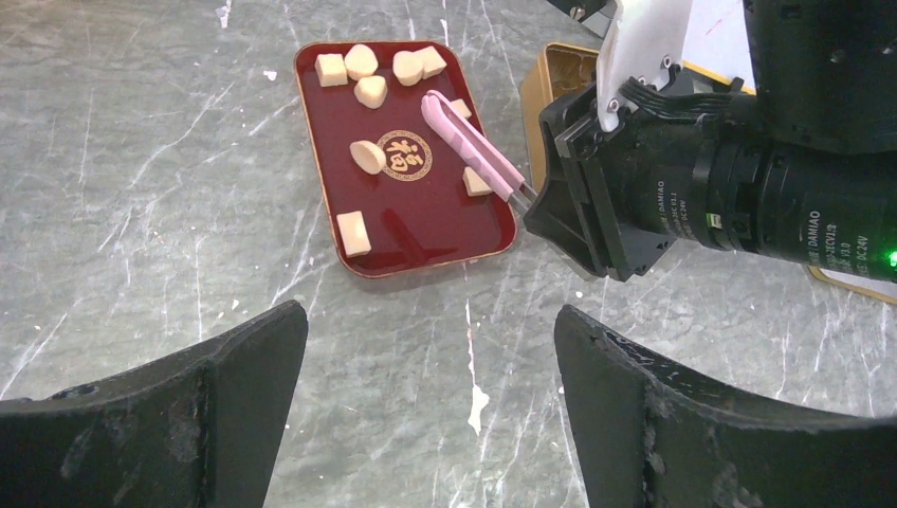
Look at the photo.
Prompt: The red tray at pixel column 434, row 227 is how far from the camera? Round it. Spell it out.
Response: forty-two centimetres

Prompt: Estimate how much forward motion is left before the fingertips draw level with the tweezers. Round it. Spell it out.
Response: fifteen centimetres

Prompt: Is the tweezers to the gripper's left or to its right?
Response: right

